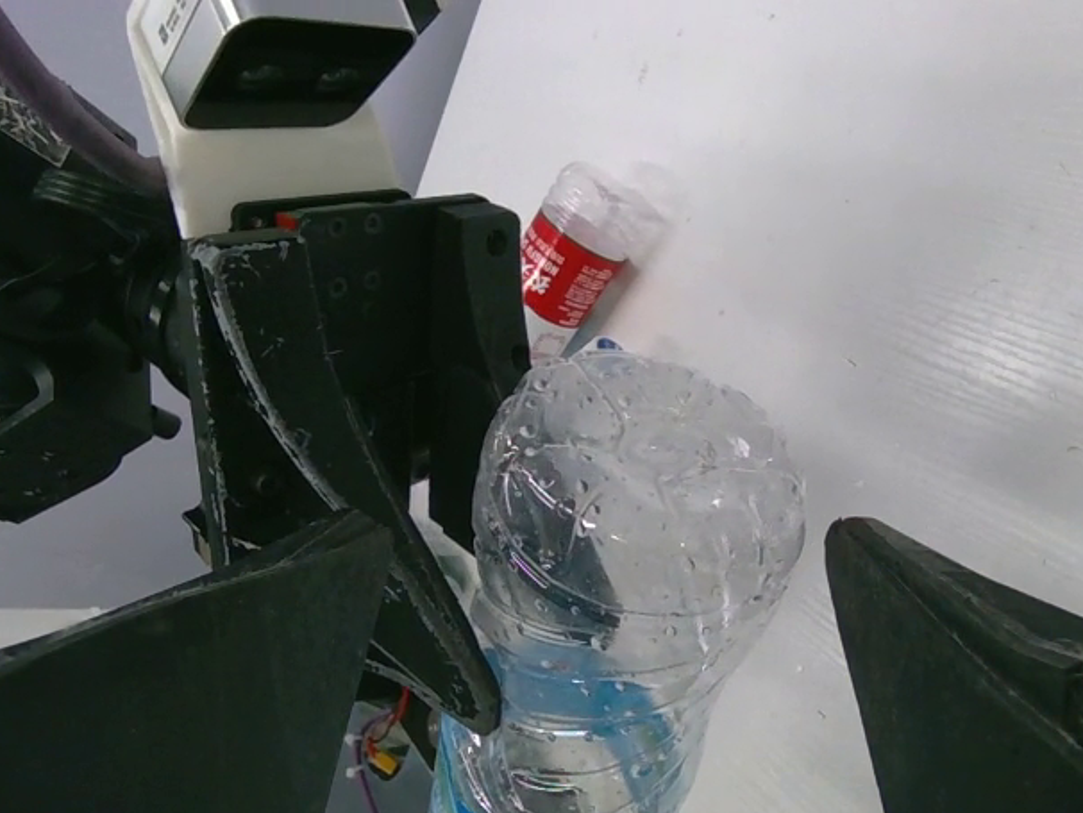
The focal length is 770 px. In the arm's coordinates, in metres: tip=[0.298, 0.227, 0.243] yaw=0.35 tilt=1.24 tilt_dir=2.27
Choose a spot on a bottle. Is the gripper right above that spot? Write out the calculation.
Bottle: at (637, 483)
Spot straight below the gripper: (605, 520)
Error right in the image ~ 0.014 m
Error up in the image ~ 0.006 m
Image right, in the arm's axes = (cos(yaw), sin(yaw)) = (cos(0.35), sin(0.35)) = (0.939, 0.343)
Image up, in the arm's axes = (-sin(yaw), cos(yaw)) = (-0.343, 0.939)
Move = error right * image right + error up * image up = 0.014 * (0.939, 0.343) + 0.006 * (-0.343, 0.939) = (0.011, 0.010) m
New position = tip + move = (0.298, 0.227) + (0.011, 0.010) = (0.309, 0.237) m
Distance to move = sqrt(0.011**2 + 0.010**2) = 0.015 m
Lined up (within 0.02 m)? 0.015 < 0.02, so yes
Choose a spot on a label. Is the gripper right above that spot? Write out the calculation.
Label: at (569, 276)
Spot straight below the gripper: (605, 520)
Error right in the image ~ -0.229 m
Error up in the image ~ 0.178 m
Image right, in the arm's axes = (cos(yaw), sin(yaw)) = (cos(0.35), sin(0.35)) = (0.939, 0.343)
Image up, in the arm's axes = (-sin(yaw), cos(yaw)) = (-0.343, 0.939)
Move = error right * image right + error up * image up = -0.229 * (0.939, 0.343) + 0.178 * (-0.343, 0.939) = (-0.276, 0.089) m
New position = tip + move = (0.298, 0.227) + (-0.276, 0.089) = (0.022, 0.316) m
Distance to move = sqrt((-0.276)**2 + 0.089**2) = 0.290 m
Lined up (within 0.02 m)? 0.290 >= 0.02, so no
